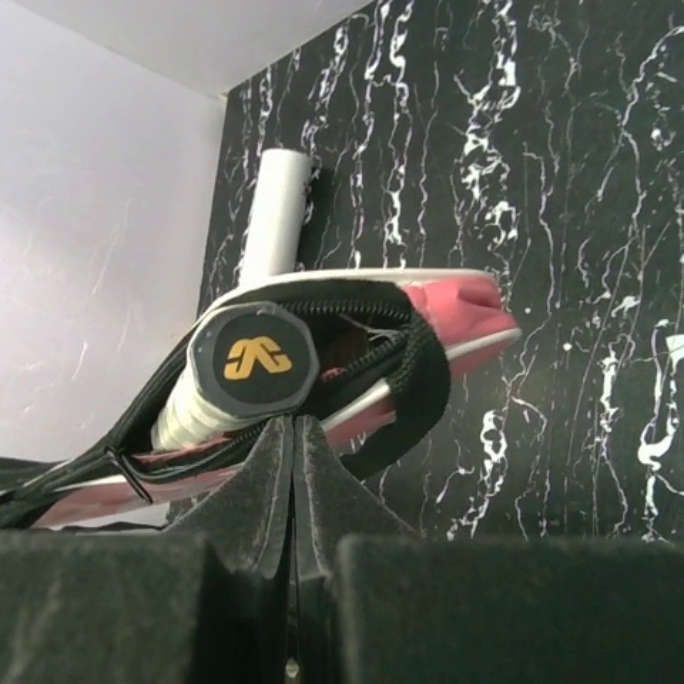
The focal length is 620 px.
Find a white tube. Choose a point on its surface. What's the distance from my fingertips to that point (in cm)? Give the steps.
Where the fingertips would meet: at (294, 431), depth ≈ 14.9 cm
White tube: at (285, 167), depth ≈ 74.8 cm
Ahead = object depth − fingertip depth = 74.8 − 14.9 = 59.9 cm
Right of the fingertips ≈ -1.8 cm
Down from the fingertips ≈ -24.0 cm
Distance = √(ahead² + right² + down²) = √(59.9² + (-1.8)² + (-24.0)²) = 64.6 cm
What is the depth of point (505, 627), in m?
0.031
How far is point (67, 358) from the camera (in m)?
0.891
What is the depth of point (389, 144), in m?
0.688
